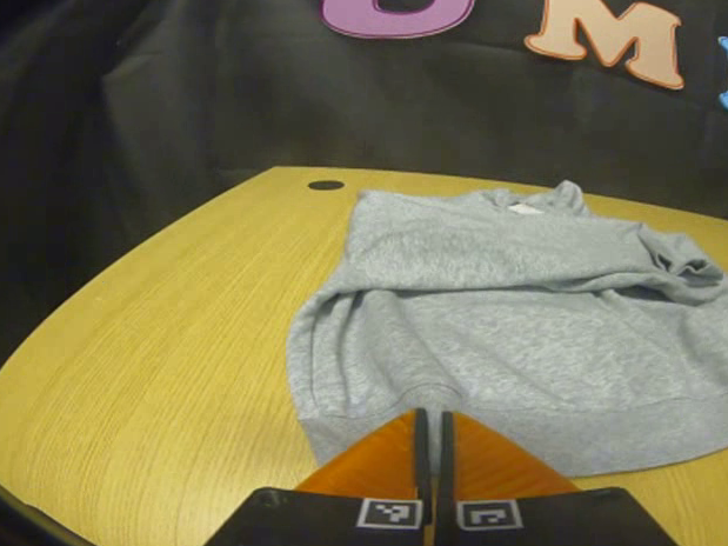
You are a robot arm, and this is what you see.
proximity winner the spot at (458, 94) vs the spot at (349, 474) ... The spot at (349, 474).
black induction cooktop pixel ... Not in view.
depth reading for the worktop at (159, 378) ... 20.2 centimeters.
